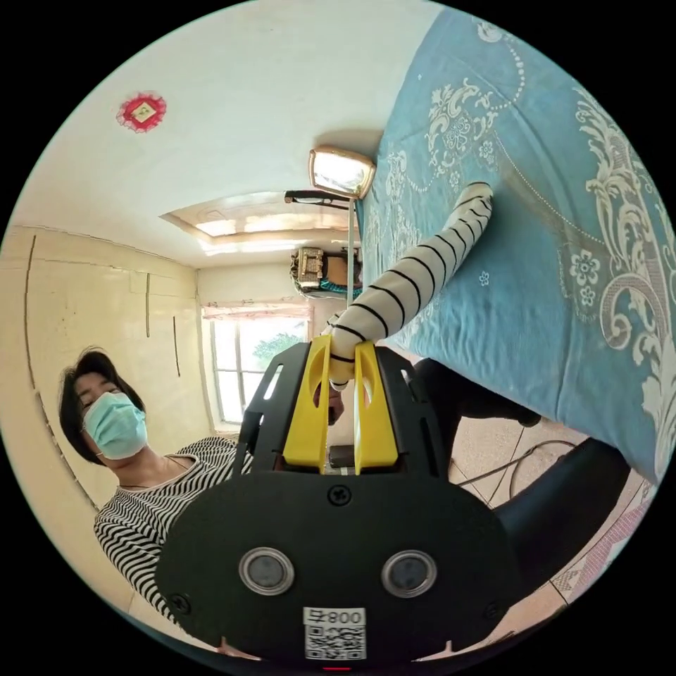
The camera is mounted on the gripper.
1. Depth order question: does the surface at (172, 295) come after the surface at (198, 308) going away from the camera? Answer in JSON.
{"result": false}
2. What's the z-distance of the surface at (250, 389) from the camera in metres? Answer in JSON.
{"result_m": 3.88}
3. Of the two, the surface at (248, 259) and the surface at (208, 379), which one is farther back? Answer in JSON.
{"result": "surface at (208, 379)"}
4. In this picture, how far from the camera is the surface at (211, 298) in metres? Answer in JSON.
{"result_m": 3.29}
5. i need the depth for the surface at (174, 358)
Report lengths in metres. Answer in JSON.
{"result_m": 2.70}
